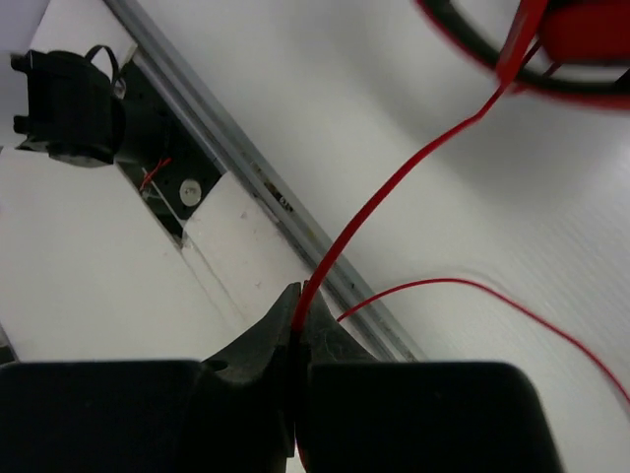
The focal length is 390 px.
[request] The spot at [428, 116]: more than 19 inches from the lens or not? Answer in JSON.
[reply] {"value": false}
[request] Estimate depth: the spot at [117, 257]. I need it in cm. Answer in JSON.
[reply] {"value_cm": 49.4}
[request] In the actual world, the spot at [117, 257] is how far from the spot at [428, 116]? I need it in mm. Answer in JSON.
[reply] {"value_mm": 409}
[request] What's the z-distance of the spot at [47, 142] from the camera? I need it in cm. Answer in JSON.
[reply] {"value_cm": 30.6}
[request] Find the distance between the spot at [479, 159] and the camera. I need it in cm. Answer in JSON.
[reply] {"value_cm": 29.0}
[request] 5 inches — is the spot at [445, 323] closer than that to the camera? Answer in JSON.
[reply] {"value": false}
